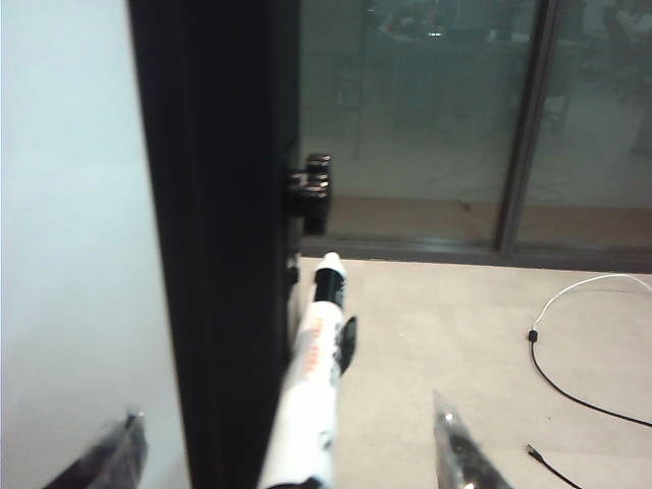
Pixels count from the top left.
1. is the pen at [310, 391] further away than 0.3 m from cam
No
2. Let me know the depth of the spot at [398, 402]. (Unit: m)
The spot at [398, 402] appears at a camera distance of 1.22 m.
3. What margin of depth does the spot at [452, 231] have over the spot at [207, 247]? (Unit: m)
The depth of the spot at [452, 231] exceeds that of the spot at [207, 247] by 1.76 m.
